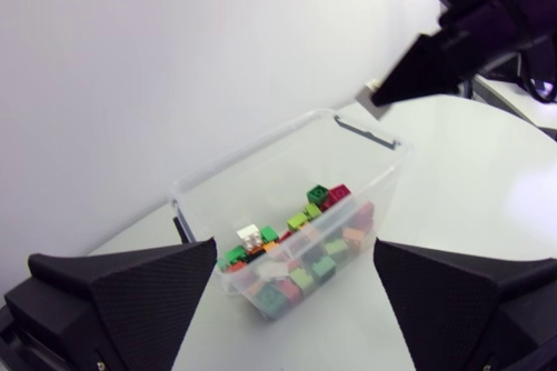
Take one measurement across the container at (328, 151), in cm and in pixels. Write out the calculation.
True span ≈ 22.6 cm
Edges: (261, 138), (347, 264)
Apparent span = √((347 − 261)² + (264 − 138)²) = 153 px
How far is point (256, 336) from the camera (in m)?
0.305
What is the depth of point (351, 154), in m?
0.401
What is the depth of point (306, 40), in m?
0.626
